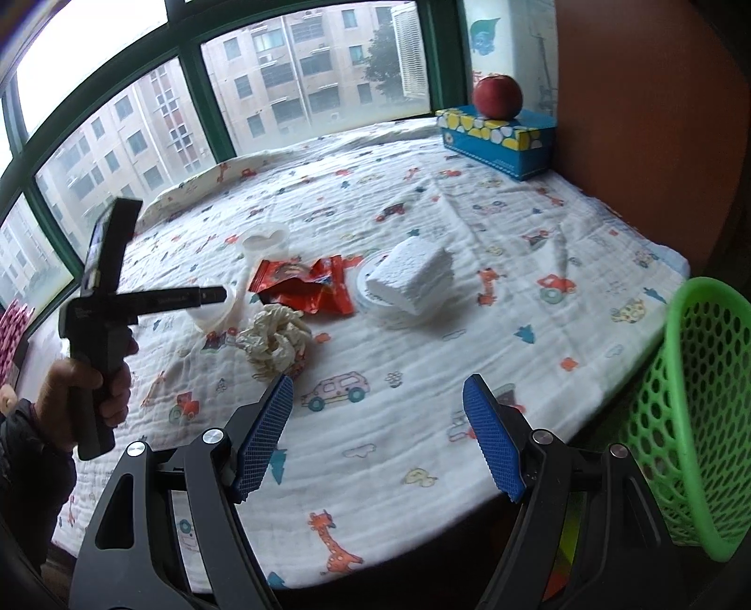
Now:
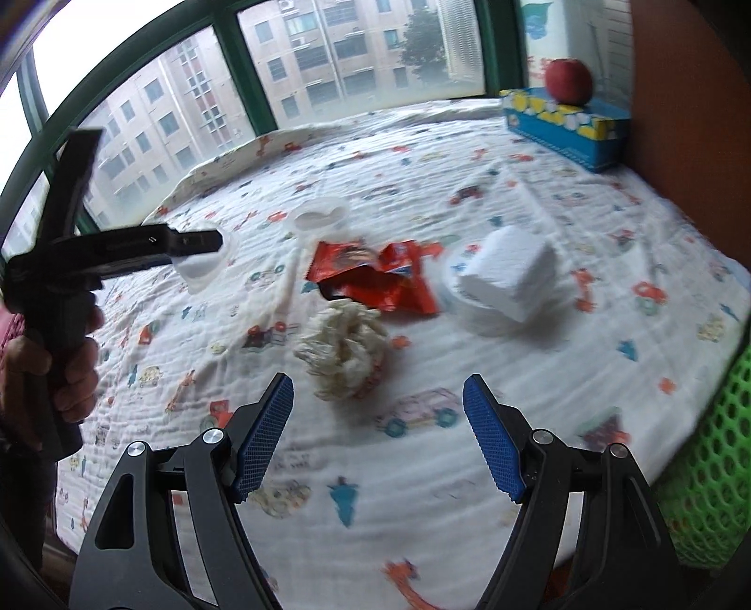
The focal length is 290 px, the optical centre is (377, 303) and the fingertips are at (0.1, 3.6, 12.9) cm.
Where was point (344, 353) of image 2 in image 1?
[273, 345]
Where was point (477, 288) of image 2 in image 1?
[379, 290]
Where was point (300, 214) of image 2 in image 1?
[246, 238]
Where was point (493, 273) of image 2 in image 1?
[390, 276]
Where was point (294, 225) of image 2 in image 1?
[243, 247]
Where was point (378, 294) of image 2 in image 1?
[305, 300]
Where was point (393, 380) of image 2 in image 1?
[315, 367]
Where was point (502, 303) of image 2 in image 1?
[399, 301]
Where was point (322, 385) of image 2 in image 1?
[256, 369]
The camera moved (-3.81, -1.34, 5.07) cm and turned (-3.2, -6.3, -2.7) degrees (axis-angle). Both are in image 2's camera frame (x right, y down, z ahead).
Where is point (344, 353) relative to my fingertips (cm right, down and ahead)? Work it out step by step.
In image 1: (273, 345)
Lens distortion: too large to triangulate
Depth ≈ 16.8 cm
Right of the camera = (x - centre x) * depth / focal length = (344 - 377) * 16.8 / 290 = -1.9 cm
Down from the camera = (y - centre y) * depth / focal length = (353 - 303) * 16.8 / 290 = 2.9 cm
From the fingertips = (right, down, depth) - fingertips = (-1.9, 2.9, 16.8) - (0.1, 3.6, 12.9) = (-2.0, -0.7, 3.9) cm
Between the fingers? no
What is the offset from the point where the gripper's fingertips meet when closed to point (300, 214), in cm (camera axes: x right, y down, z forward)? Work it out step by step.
In image 1: (246, 238)
Lens distortion: too large to triangulate
Depth ≈ 26.3 cm
Right of the camera ≈ -7.5 cm
Down from the camera ≈ -8.5 cm
From the fingertips = (right, down, depth) - fingertips = (-7.5, -8.5, 26.3) - (0.1, 3.6, 12.9) = (-7.6, -12.1, 13.4) cm
Between the fingers? no
